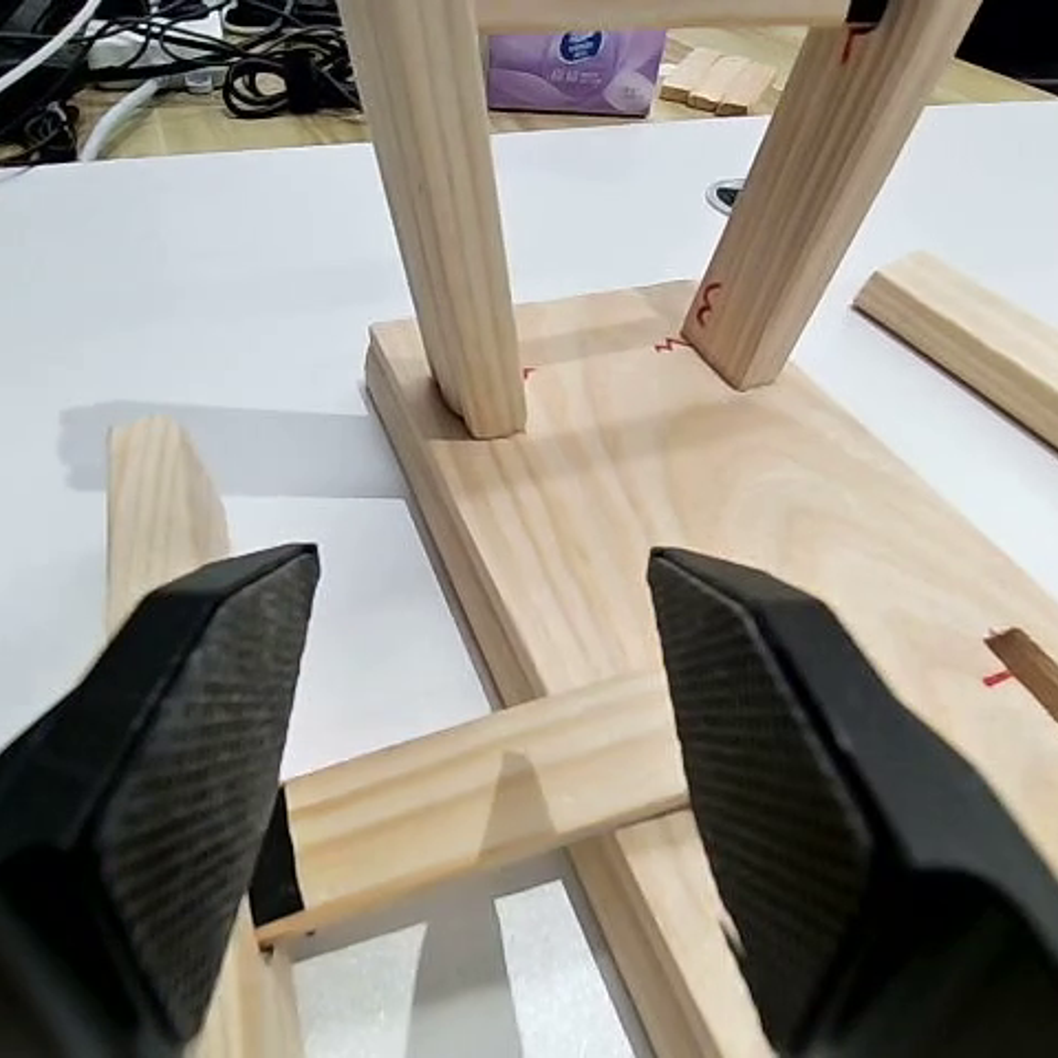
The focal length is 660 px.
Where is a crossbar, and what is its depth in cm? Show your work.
Location: (490, 799)
Edge pixels: (437, 733), (482, 869)
Span in the image = sqrt((482 - 437)^2 + (869 - 733)^2) = 143 px
True span ≈ 2.7 cm
Depth = focal length * true span / span in the image = 660 * 2.7 / 143 = 12.5 cm
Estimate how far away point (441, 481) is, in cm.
19.2
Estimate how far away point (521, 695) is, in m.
0.161
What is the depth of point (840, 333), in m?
0.308
